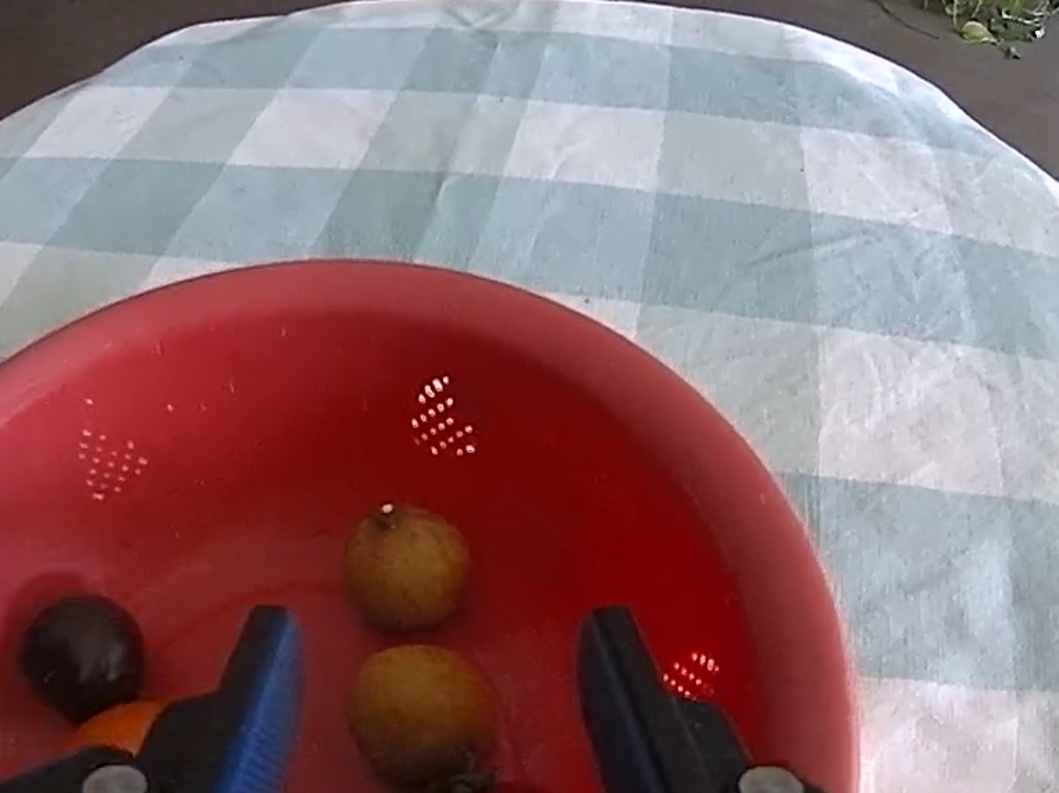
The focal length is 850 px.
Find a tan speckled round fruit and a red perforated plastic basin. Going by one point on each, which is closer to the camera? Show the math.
Tan speckled round fruit: at (406, 567), depth ≈ 17.0 cm
Red perforated plastic basin: at (182, 454), depth ≈ 19.4 cm
Comparison: 17.0 < 19.4
Closer: tan speckled round fruit
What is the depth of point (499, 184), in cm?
28.3
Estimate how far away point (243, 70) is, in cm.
35.8
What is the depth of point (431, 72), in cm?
33.6
